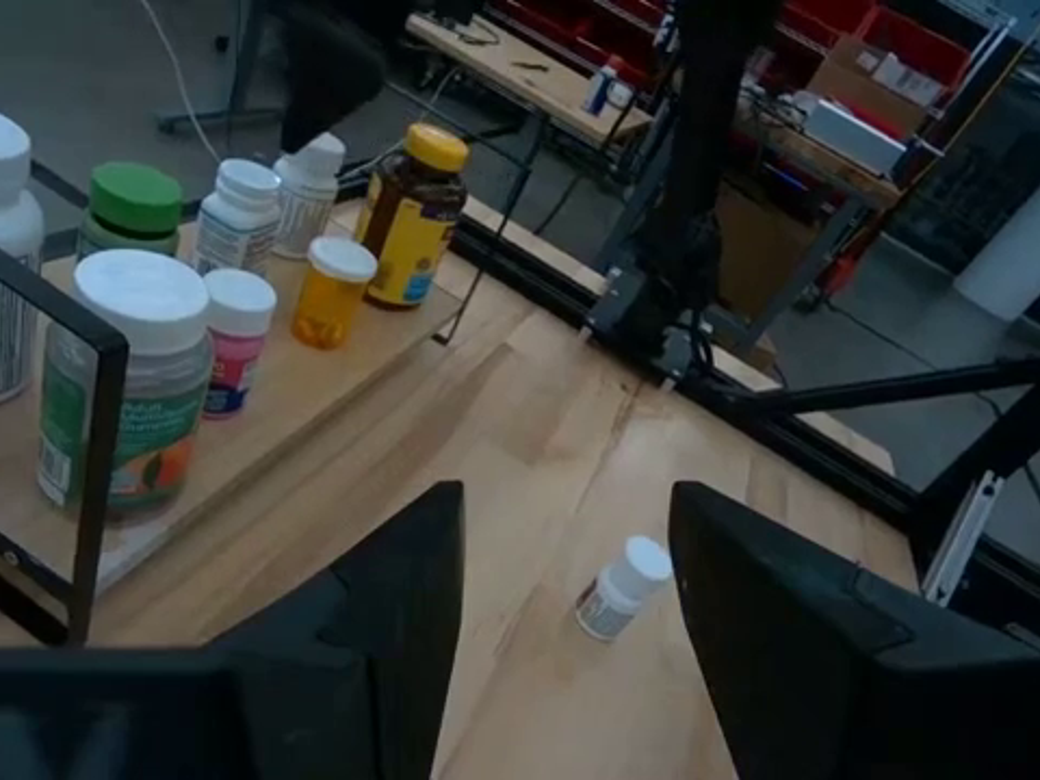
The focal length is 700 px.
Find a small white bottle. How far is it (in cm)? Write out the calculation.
Pixel: (609, 603)
Endpoints: (603, 570), (641, 605)
Size in the image = √((641 − 603)² + (605 − 570)²) = 52 px
True size ≈ 3.2 cm
Distance = focal length × true size / size in the image = 700 × 3.2 / 52 = 43.1 cm
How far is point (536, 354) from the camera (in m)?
0.715
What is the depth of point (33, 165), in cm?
203.3
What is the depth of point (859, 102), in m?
2.474
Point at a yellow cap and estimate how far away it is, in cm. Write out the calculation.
Pixel: (432, 144)
Endpoints: (407, 133), (465, 162)
Size in the image = √((465 − 407)² + (162 − 133)²) = 65 px
True size ≈ 4.5 cm
Distance = focal length × true size / size in the image = 700 × 4.5 / 65 = 48.5 cm
